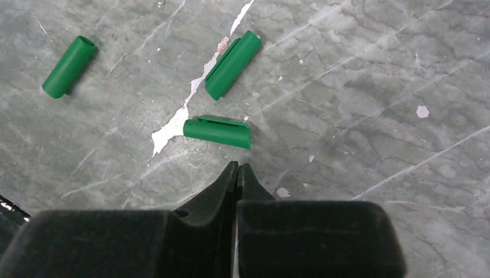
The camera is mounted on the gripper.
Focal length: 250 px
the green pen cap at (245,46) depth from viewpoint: 0.139 m.
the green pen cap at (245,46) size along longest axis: 0.041 m.
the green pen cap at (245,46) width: 0.015 m.
